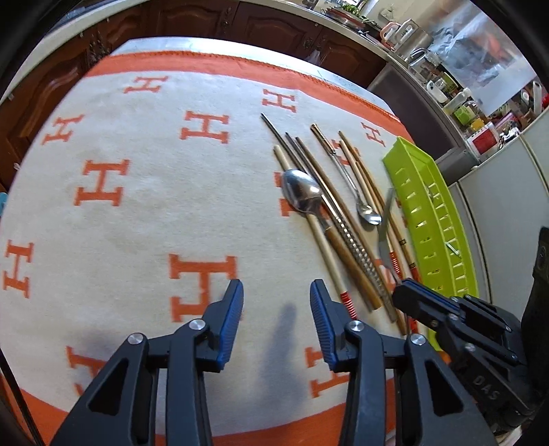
The depth at the spot at pixel (213, 385) is 0.10 meters.
The distance from the spot at pixel (300, 180) to the spot at pixel (176, 264) is 0.12 meters.
The distance from the camera to the spot at pixel (253, 277) is 0.14 meters.
The range from the camera to the spot at pixel (335, 202) is 0.19 meters.
Out of the spot at pixel (176, 264) and the spot at pixel (352, 161), the one further from the camera is the spot at pixel (352, 161).
The spot at pixel (260, 399) is at a depth of 0.11 meters.
